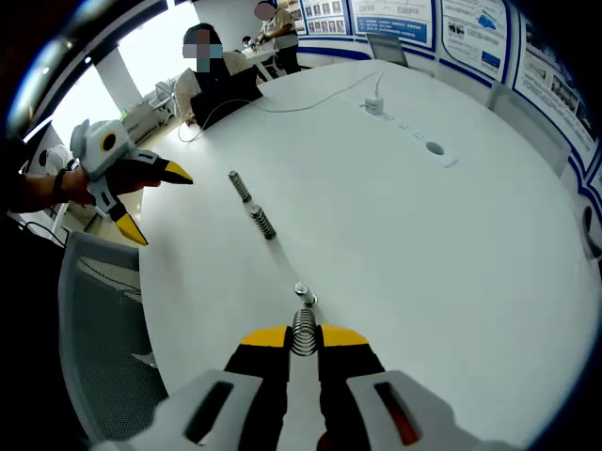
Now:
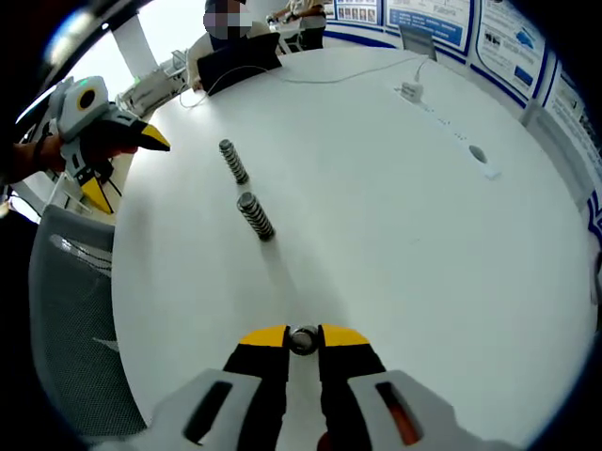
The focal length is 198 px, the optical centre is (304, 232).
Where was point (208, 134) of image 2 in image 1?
[209, 163]
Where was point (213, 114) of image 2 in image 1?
[210, 146]
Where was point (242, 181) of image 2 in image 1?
[246, 200]
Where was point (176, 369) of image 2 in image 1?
[207, 349]
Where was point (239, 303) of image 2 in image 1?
[255, 285]
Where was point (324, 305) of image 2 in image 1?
[315, 277]
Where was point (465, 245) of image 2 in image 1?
[421, 223]
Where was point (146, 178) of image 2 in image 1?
[165, 205]
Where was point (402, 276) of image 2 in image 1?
[370, 250]
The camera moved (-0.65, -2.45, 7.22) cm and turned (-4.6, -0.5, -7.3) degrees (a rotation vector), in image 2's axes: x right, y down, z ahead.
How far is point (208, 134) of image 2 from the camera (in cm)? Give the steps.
Match in image 1: (209, 163)
Lens distortion: too large to triangulate
Depth by eye ≈ 27.7 cm
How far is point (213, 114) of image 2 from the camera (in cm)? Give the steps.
Match in image 1: (210, 146)
Lens distortion: too large to triangulate
Depth by eye ≈ 31.3 cm
